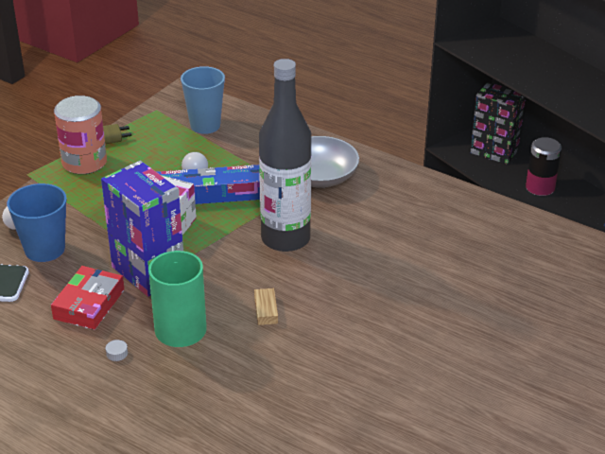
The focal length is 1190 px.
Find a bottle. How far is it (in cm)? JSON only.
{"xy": [285, 166], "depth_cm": 169.5}
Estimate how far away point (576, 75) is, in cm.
257.8
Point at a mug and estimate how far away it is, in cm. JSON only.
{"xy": [178, 300], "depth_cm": 157.4}
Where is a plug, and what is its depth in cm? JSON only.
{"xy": [114, 133], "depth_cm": 200.7}
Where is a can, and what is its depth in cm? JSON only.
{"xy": [80, 134], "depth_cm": 189.4}
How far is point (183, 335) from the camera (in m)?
1.614
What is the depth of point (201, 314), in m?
1.616
